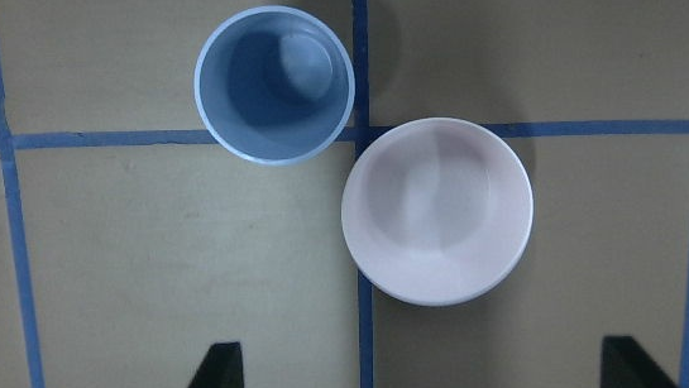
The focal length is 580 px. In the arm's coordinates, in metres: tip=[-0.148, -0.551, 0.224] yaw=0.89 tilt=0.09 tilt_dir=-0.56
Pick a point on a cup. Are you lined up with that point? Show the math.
Cup: at (274, 78)
Spot straight below the gripper: (386, 156)
Error right in the image ≈ -0.074 m
Error up in the image ≈ 0.053 m
Image right, in the arm's axes = (cos(yaw), sin(yaw)) = (cos(0.89), sin(0.89)) = (0.629, 0.777)
Image up, in the arm's axes = (-sin(yaw), cos(yaw)) = (-0.777, 0.629)
Move = error right * image right + error up * image up = -0.074 * (0.629, 0.777) + 0.053 * (-0.777, 0.629) = (-0.088, -0.024) m
Goal = tip + move = (-0.148, -0.551) + (-0.088, -0.024) = (-0.236, -0.575) m
Length of the move = sqrt((-0.088)^2 + (-0.024)^2) = 0.091 m
Lined up (within 0.02 m)? 0.091 >= 0.02, so no
